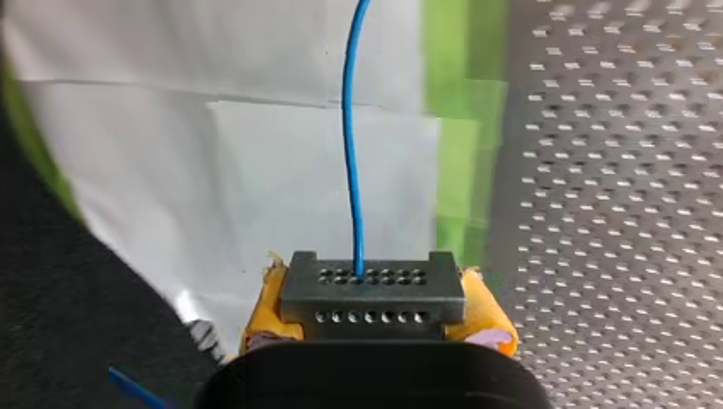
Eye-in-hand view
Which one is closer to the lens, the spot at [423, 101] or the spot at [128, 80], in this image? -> The spot at [423, 101]
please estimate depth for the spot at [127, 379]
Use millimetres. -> 526 millimeters
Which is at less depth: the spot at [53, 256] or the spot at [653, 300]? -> The spot at [653, 300]
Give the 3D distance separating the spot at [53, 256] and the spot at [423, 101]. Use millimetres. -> 405 millimeters
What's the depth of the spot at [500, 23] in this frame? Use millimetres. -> 313 millimeters
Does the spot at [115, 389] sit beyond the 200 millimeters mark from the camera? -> Yes
